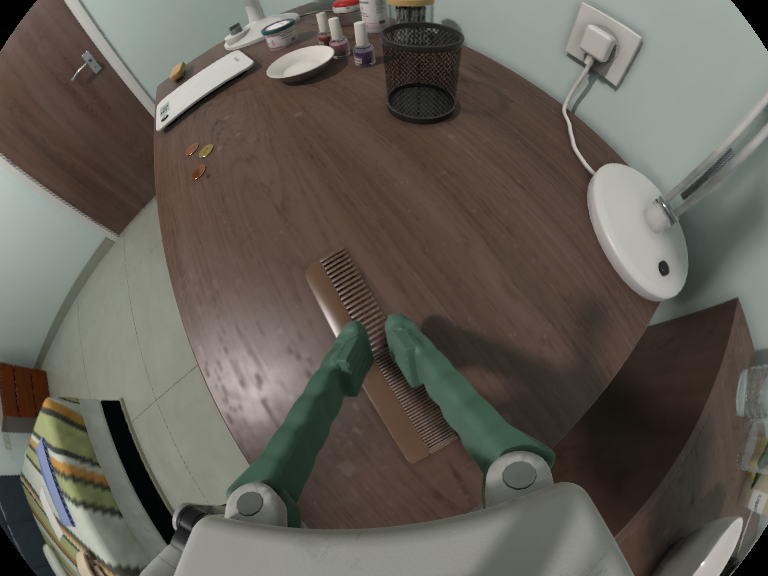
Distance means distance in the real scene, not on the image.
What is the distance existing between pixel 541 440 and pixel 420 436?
0.099 meters

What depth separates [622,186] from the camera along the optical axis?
202 mm

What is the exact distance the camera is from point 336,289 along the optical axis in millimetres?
210

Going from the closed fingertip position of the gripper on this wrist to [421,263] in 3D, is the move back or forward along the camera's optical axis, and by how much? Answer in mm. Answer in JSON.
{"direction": "forward", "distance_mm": 41}

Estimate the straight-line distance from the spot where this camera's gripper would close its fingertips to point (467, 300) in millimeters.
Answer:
77

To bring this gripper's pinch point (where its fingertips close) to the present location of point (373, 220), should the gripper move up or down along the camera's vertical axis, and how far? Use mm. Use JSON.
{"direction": "up", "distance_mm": 91}

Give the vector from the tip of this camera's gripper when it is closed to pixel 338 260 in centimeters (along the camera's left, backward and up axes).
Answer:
(3.4, -4.3, 5.5)

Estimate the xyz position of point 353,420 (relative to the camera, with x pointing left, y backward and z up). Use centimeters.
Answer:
(2.3, -18.4, -9.8)

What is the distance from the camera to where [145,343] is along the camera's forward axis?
1.020 metres

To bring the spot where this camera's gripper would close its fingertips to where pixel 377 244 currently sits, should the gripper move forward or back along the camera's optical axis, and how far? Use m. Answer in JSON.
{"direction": "forward", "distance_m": 0.048}

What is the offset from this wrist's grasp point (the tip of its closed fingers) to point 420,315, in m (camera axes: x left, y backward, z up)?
(-0.031, -0.029, 0.013)

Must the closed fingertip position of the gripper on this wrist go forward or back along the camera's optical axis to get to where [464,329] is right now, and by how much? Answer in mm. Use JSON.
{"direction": "forward", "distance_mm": 23}

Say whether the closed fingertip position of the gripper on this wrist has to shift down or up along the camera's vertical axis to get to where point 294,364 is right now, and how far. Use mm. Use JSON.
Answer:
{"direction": "down", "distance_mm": 27}

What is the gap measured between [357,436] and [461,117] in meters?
0.334

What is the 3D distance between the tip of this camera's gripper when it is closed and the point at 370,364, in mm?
17

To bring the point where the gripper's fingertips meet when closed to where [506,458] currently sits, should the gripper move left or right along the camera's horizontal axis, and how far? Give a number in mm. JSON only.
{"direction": "right", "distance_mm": 37}

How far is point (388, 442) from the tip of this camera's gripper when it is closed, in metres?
0.081

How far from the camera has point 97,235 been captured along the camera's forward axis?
1097mm

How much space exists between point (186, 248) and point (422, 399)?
0.915ft

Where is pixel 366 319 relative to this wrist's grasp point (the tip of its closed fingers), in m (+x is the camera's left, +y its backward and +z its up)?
(0.010, -0.031, 0.009)
